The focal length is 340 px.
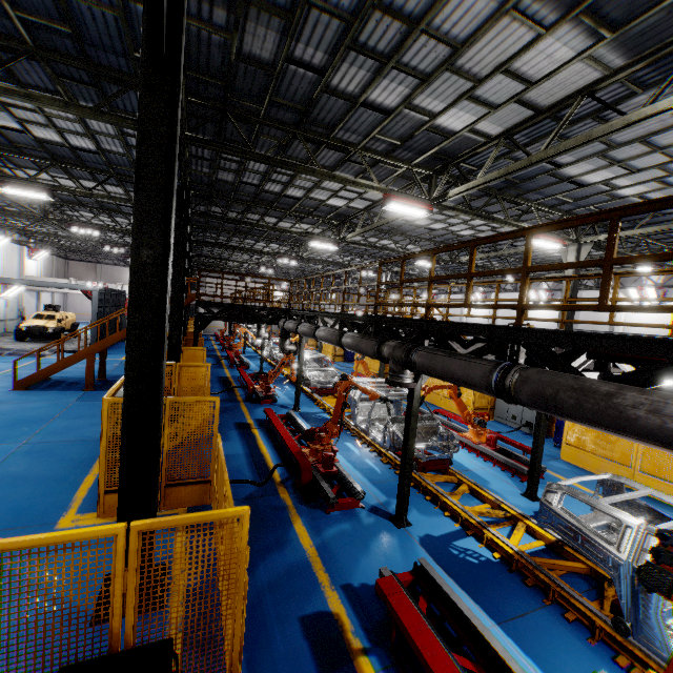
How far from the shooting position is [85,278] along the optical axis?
45094 millimetres

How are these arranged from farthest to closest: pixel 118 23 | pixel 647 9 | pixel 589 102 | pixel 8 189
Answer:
pixel 8 189, pixel 589 102, pixel 118 23, pixel 647 9

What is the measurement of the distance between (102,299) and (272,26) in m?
23.8

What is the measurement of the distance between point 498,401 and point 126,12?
1679 cm

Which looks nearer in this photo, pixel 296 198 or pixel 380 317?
pixel 380 317

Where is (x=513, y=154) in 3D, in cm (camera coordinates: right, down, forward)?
(510, -525, 969)

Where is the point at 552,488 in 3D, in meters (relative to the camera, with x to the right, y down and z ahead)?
(3.36, 2.37, 5.24)

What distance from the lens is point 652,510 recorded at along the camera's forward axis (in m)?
5.41

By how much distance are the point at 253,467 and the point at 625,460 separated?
412 inches

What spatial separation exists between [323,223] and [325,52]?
1257cm

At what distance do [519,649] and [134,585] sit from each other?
4824 millimetres

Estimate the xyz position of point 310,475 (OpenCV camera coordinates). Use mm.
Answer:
(-590, 3191, 7707)

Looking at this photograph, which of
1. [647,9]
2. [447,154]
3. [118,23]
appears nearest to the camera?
[647,9]

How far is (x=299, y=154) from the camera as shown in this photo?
35.8ft

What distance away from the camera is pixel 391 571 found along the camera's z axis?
5.14 m

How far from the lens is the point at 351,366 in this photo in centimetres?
2759

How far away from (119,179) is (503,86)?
15332mm

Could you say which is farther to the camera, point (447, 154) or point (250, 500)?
point (447, 154)

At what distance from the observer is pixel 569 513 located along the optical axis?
4.96 metres

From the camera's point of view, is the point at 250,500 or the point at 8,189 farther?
the point at 8,189

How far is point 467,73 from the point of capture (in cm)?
675

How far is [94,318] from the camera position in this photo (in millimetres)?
22547

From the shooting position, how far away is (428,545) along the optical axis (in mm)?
6293
